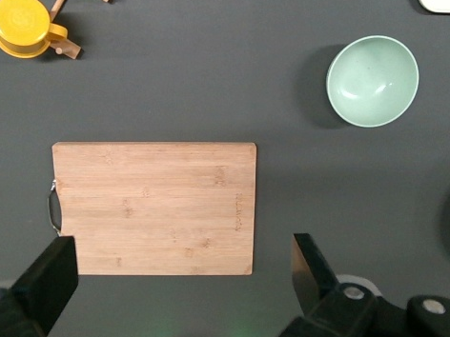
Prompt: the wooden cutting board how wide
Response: roughly 32.5 cm

